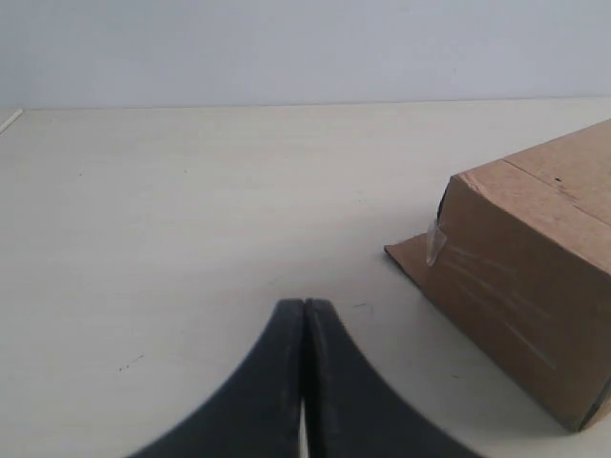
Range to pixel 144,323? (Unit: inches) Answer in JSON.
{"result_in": 13.3}

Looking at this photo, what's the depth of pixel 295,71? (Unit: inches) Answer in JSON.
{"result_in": 25.0}

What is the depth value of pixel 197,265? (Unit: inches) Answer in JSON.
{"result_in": 15.2}

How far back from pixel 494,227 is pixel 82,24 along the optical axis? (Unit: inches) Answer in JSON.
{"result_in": 11.6}

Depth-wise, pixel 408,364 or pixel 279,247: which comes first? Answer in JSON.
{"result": "pixel 408,364"}

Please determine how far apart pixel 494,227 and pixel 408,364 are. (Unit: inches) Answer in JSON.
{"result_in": 4.1}

